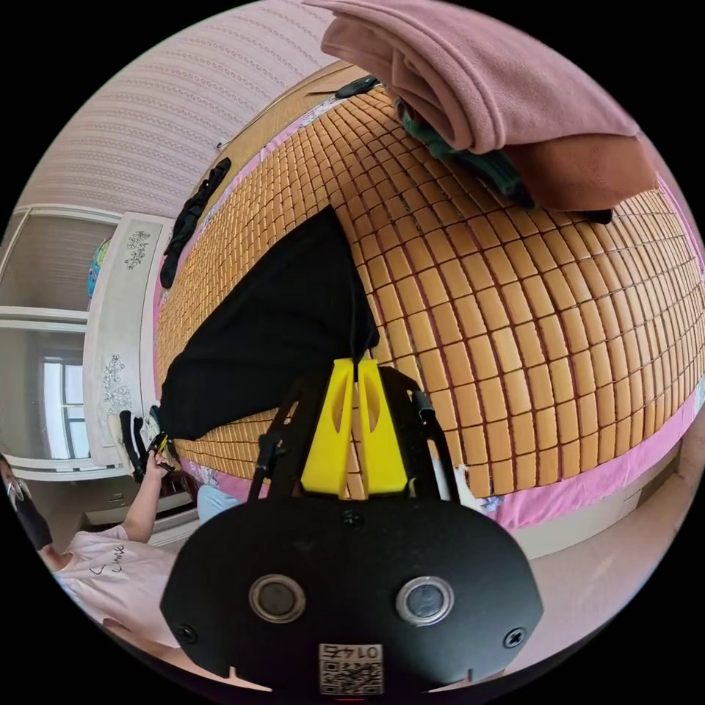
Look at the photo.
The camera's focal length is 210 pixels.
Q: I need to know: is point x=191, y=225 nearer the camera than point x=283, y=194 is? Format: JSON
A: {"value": false}
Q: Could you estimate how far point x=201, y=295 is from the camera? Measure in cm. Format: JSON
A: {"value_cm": 47.3}
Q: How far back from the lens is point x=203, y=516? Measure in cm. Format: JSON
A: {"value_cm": 42.0}
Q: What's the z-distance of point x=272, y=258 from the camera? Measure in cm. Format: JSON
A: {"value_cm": 27.7}
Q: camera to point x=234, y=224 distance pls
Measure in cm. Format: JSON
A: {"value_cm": 39.6}
